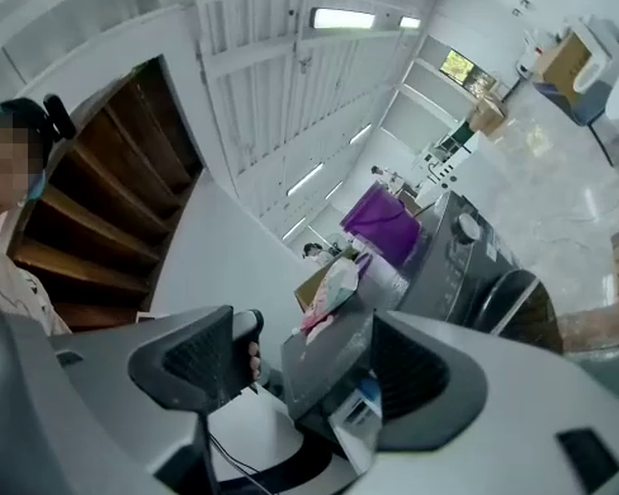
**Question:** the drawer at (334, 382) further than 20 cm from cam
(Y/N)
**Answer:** Y

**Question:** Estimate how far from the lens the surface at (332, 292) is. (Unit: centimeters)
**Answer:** 55.5

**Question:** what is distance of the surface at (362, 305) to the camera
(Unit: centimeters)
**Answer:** 43.2

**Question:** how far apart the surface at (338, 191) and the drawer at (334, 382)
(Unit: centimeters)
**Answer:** 580.4

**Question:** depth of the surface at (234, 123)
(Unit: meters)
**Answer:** 1.722

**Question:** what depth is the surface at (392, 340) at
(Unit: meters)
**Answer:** 0.092

